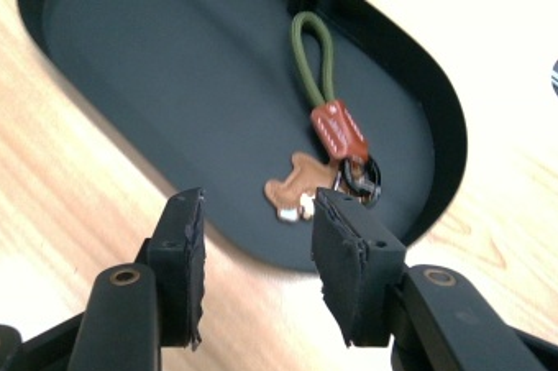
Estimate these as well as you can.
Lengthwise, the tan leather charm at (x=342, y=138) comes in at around 0.04 m.
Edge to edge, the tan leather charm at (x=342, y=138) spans 0.02 m.
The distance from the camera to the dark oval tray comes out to 0.23 m.
